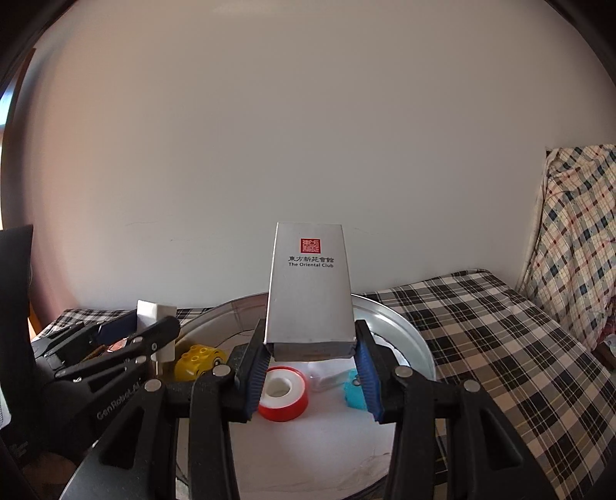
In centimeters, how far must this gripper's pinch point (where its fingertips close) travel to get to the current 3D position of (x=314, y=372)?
11.3

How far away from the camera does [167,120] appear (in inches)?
11.17

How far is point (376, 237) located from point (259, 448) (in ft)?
1.126

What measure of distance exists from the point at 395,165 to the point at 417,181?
0.047 meters

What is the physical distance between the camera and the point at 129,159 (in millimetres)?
301

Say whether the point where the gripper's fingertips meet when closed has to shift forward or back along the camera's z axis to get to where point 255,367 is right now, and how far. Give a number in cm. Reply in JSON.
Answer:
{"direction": "back", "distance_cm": 4.7}

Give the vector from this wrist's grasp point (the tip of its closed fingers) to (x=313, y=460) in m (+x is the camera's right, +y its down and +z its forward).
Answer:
(0.001, 0.119, 0.010)

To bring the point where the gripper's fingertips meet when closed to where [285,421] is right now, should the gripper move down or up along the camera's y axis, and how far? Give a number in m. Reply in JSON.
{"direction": "down", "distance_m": 0.103}

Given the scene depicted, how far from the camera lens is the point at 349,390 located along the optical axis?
18.0 centimetres

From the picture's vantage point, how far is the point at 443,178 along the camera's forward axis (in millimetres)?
345

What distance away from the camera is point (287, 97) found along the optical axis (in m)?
0.292

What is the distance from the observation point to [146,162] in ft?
1.007

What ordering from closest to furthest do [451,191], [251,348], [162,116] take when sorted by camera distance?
[251,348]
[162,116]
[451,191]

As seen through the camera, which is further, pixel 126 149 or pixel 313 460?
pixel 126 149

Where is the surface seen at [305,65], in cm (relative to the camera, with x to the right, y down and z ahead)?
(-0.7, -30.6, 26.6)

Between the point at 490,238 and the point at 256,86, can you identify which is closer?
the point at 256,86

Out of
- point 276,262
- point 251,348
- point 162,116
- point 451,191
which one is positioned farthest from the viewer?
point 451,191

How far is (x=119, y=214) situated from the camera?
1.115ft

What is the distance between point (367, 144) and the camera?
324 millimetres

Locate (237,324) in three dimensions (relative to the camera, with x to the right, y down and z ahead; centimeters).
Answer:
(-9.6, 7.8, 29.4)

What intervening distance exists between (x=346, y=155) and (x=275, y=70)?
18.1 cm

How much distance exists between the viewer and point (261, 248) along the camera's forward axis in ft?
1.267

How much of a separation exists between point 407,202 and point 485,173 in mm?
193

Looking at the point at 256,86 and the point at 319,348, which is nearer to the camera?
the point at 319,348

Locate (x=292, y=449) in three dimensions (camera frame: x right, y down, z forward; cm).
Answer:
(-1.5, 15.2, 15.1)

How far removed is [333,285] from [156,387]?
0.089 meters

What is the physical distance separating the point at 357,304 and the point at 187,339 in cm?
20.6
